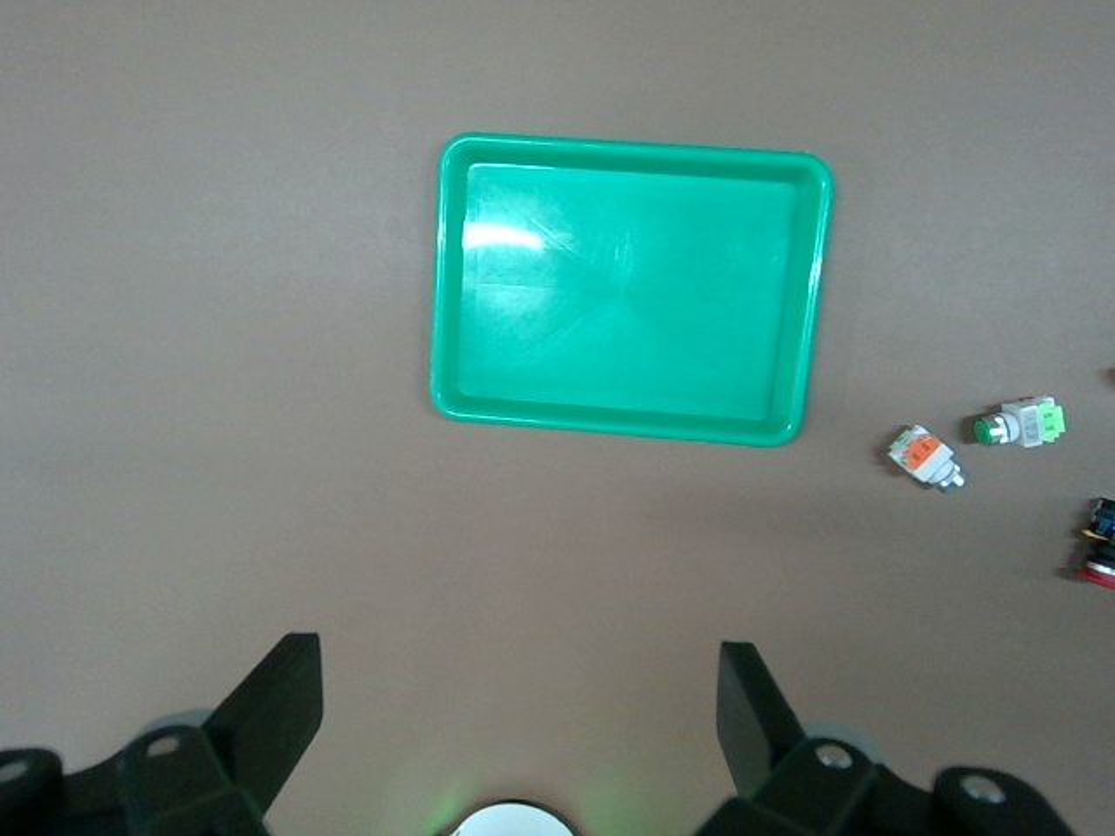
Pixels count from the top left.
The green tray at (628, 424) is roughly 33.8 cm across.
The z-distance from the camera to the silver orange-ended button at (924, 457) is 59.9 cm.
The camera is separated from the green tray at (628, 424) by 61.8 cm.
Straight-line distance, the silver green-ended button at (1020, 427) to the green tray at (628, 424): 34.4 cm.
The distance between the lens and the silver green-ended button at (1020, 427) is 58.9 cm.
